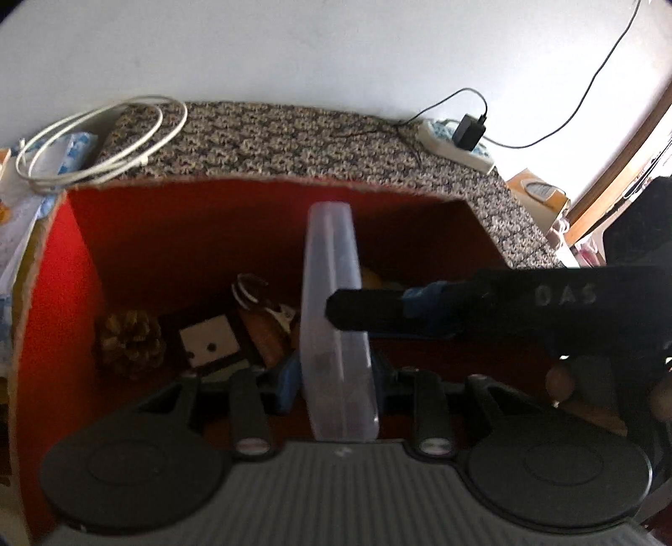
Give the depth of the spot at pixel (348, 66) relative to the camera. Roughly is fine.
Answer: Roughly 471 millimeters from the viewpoint.
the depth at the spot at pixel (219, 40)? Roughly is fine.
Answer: Close to 357 millimeters.
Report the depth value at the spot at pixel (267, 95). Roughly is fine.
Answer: Its depth is about 475 millimeters.
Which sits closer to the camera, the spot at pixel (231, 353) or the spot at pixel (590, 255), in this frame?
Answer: Pretty sure it's the spot at pixel (231, 353).
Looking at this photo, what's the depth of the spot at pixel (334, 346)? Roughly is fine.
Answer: I'd say 122 millimeters.
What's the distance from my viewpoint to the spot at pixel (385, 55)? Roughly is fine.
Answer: Looks like 467 millimeters.
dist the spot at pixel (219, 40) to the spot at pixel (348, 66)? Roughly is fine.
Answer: approx 235 millimeters
